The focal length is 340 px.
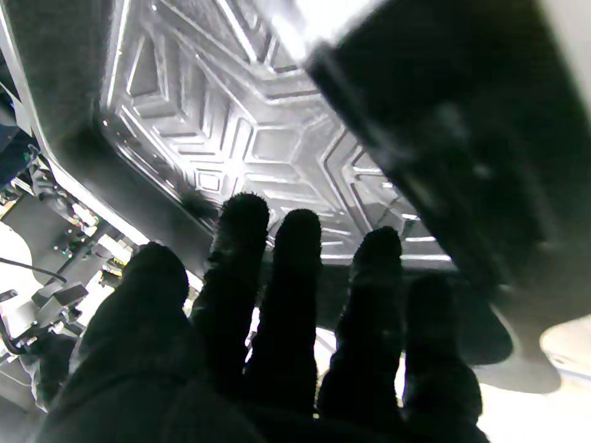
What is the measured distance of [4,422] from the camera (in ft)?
12.043

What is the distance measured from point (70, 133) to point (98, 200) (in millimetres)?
66

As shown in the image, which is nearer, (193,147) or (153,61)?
(153,61)

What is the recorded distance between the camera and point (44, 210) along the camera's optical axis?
1.168 metres

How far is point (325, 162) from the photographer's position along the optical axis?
7.25 inches

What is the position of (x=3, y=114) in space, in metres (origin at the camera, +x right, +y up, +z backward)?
(-1.302, 0.478, -1.402)

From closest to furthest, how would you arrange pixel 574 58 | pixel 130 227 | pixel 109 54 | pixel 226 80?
pixel 574 58 < pixel 226 80 < pixel 109 54 < pixel 130 227

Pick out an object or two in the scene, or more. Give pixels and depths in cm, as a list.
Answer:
- patterned floor [250,141]: 20.6 cm

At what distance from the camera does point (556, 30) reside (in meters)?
0.092

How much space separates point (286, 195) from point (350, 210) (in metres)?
0.050

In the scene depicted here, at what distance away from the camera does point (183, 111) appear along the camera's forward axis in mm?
220

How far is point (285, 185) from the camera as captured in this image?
0.745ft

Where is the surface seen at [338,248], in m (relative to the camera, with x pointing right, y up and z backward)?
(0.029, -0.019, -0.238)

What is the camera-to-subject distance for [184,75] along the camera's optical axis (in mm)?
190

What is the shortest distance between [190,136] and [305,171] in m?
0.097

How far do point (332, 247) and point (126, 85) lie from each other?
183 mm

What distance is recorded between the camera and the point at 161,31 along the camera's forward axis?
6.67 inches

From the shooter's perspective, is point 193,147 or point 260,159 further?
point 193,147
